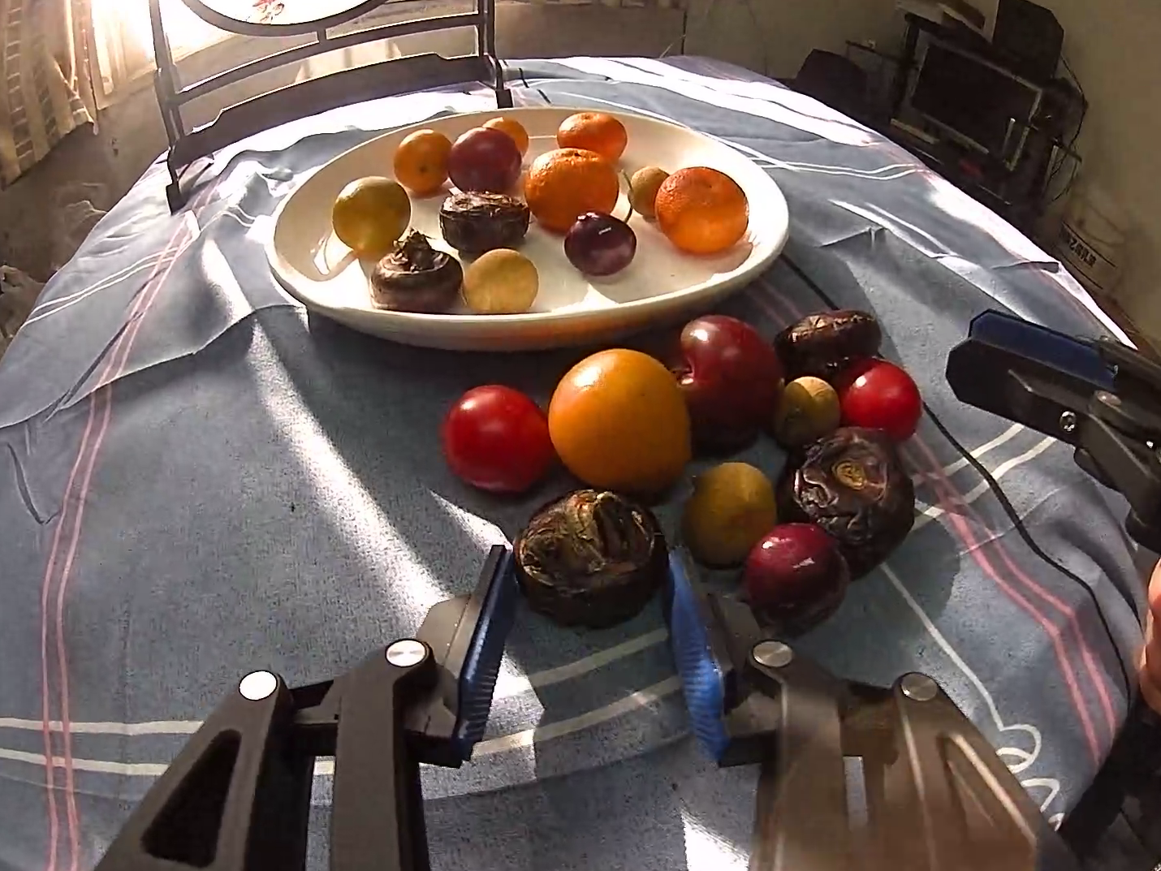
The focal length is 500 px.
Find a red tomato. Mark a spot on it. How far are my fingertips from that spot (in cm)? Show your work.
Where the fingertips would meet: pixel (587, 567), depth ≈ 13.1 cm
Red tomato: pixel (495, 441), depth ≈ 12.7 cm
Forward = object depth − fingertip depth = 12.7 − 13.1 = -0.4 cm
Right of the fingertips ≈ -2.4 cm
Down from the fingertips ≈ -3.4 cm
Straight-line distance = √(forward² + right² + down²) = √((-0.4)² + (-2.4)² + (-3.4)²) = 4.2 cm
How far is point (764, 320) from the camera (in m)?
0.20
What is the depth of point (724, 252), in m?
0.21
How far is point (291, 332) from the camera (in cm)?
17.3
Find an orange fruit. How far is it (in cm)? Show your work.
Position in the image: (617, 415)
Edges: (619, 348), (619, 490)
Size in the image = 490 − 348 = 142 px
True size ≈ 3.5 cm
Depth = focal length × true size / size in the image = 500 × 3.5 / 142 = 12.3 cm
